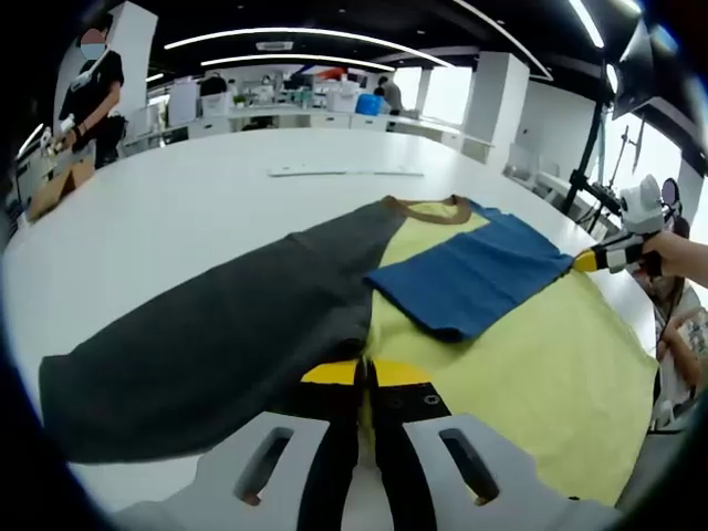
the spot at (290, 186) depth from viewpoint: 317 millimeters
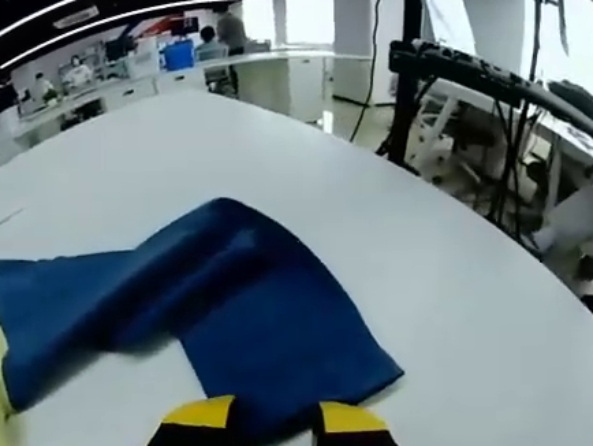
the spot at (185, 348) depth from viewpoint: 139 millimeters
